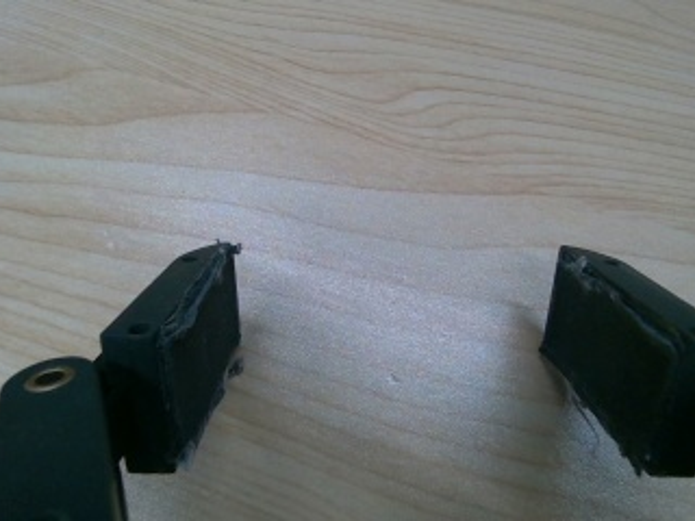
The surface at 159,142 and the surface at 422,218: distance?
around 76mm
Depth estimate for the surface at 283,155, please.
around 130mm
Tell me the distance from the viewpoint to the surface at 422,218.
around 120mm
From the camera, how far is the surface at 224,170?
around 128mm
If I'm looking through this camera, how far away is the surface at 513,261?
around 114mm
